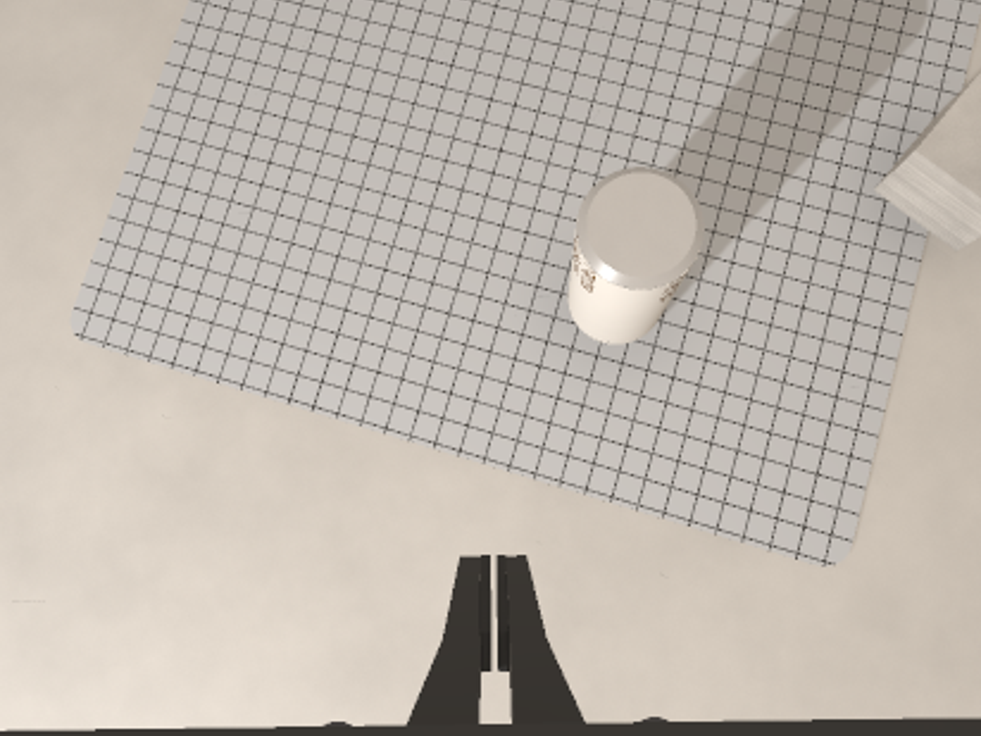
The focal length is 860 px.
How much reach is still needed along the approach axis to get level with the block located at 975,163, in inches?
11.6 inches

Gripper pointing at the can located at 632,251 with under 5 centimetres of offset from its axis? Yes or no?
no

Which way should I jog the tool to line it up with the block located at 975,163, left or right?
right

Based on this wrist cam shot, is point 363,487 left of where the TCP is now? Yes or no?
yes

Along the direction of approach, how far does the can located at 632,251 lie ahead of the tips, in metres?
0.209 metres

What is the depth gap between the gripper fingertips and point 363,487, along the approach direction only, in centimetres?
30.6 centimetres

